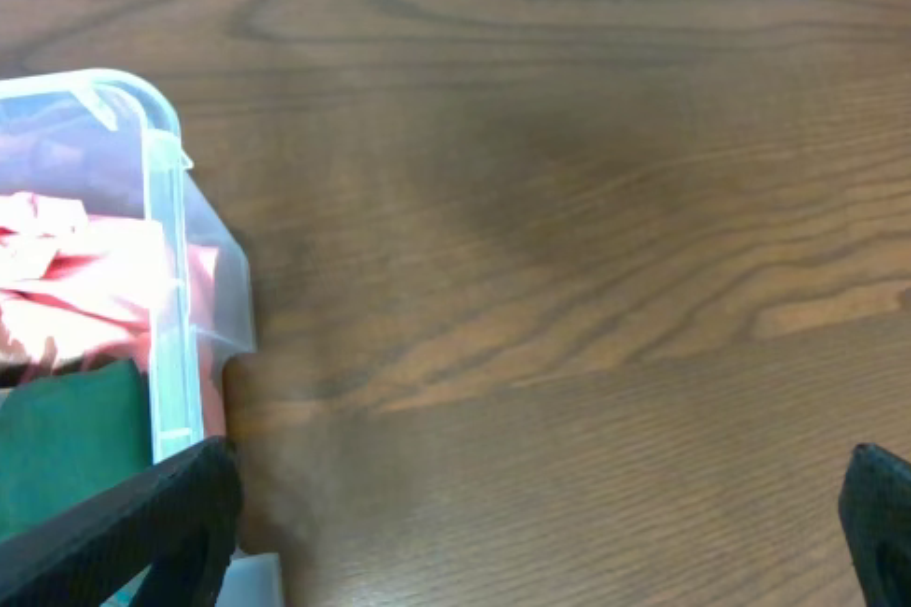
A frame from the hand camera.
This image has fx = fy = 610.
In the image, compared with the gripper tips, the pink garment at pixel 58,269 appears higher.
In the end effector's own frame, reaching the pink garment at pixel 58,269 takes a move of 21.7 cm left, 4.1 cm down and 17.0 cm forward.
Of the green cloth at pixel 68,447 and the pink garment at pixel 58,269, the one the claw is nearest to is the green cloth.
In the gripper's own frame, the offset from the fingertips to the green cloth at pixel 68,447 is 18.5 cm left, 8.9 cm down and 11.0 cm forward.
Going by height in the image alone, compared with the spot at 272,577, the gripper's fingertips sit higher.
